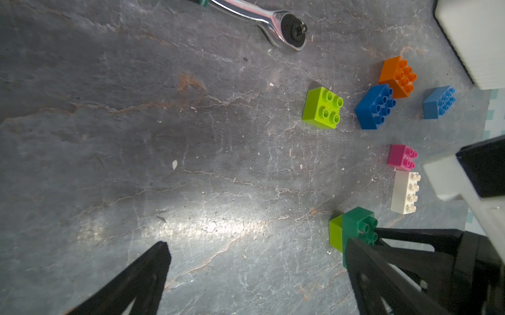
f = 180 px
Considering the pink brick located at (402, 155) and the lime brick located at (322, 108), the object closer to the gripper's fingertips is the lime brick.
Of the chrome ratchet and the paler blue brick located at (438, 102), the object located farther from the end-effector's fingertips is the paler blue brick.
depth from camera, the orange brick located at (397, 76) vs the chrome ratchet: farther
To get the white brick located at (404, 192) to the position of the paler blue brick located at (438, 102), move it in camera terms 3 in right, 5 in up and 1 in forward.
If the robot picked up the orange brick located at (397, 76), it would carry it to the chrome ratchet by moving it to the left in the frame.
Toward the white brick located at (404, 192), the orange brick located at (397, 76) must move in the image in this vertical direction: down.
